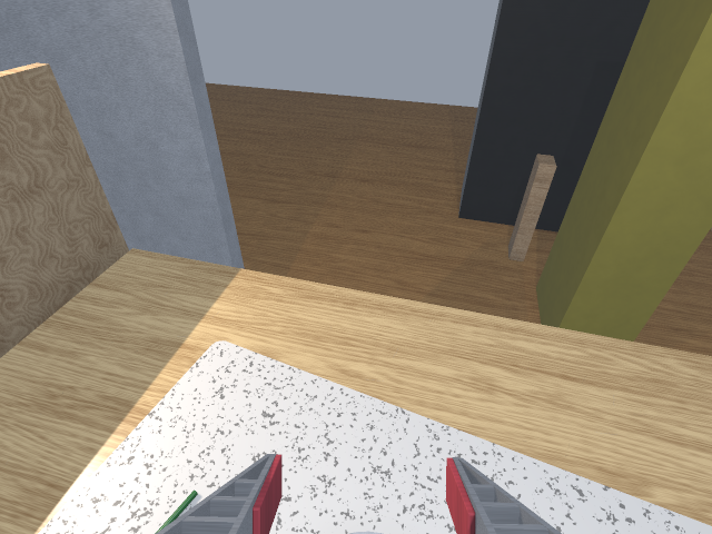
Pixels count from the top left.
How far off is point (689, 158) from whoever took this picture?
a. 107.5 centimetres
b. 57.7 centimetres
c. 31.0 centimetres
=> a. 107.5 centimetres
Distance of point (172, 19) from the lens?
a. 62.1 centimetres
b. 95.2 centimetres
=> b. 95.2 centimetres
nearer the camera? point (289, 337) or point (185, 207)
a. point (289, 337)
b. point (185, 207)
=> a. point (289, 337)
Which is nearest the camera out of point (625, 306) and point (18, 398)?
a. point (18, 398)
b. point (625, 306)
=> a. point (18, 398)
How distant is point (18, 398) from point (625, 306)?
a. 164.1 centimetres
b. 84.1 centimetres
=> a. 164.1 centimetres
